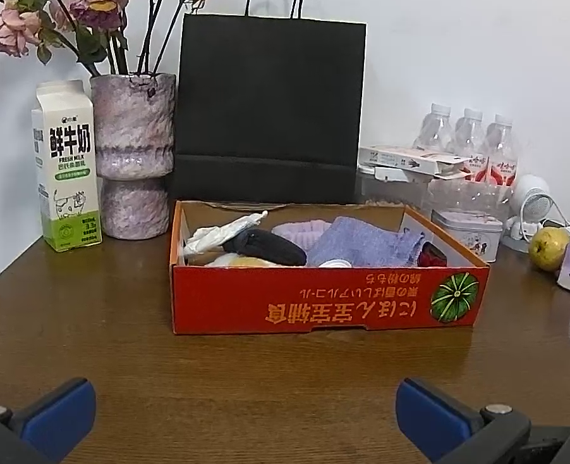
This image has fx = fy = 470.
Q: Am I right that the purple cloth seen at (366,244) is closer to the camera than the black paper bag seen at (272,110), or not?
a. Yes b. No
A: a.
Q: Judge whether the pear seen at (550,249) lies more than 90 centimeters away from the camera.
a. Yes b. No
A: b.
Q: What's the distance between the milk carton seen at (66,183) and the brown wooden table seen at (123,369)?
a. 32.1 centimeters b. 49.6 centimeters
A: a.
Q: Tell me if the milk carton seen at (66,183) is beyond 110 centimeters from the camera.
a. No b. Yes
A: a.
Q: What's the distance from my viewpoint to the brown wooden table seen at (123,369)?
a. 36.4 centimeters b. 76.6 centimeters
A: a.
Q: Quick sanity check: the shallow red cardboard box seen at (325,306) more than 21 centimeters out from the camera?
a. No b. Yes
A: b.
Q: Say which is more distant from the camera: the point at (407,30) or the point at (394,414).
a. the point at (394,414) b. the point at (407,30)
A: b.
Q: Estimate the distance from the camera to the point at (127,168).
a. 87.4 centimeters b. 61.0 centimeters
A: b.
